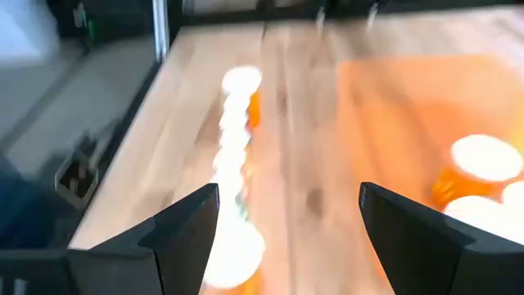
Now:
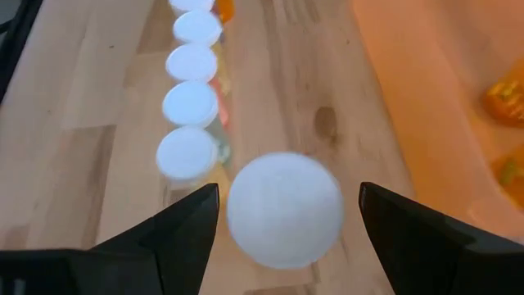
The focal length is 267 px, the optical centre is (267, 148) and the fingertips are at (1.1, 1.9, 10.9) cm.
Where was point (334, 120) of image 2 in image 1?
[321, 200]
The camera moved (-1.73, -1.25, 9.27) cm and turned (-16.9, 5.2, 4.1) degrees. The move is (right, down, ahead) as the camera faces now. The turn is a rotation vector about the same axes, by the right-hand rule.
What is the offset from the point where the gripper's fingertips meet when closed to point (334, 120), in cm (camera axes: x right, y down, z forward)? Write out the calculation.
Same point in image 1: (321, 200)
Lens distortion: small
Without the rotation = (321, 200) rotated by (16.9, -5.2, -4.1) degrees = (296, 117)
Parallax in x = 296 − 334 = -38 px
Pixels from centre = 296 − 267 = 29 px
Depth = (focal length × move right − pixels from centre × move ahead) ÷ parallax = (267 × (-1.73) − 29 × 9.27) ÷ (-38) = (-461.91 − 268.83) ÷ (-38) = -730.74 ÷ (-38) = 19.2 cm
Right of the camera = (x − centre x) × depth ÷ focal length = (334 − 267) × 19.2 ÷ 267 = 4.8 cm
Down from the camera = (y − centre y) × depth ÷ focal length = (120 − 148) × 19.2 ÷ 267 = -2.0 cm
Offset = (right, down, depth) − fingertips = (4.8, -2.0, 19.2) − (1.1, 1.9, 10.9) = (3.7, -3.9, 8.3) cm
Between the fingers? no
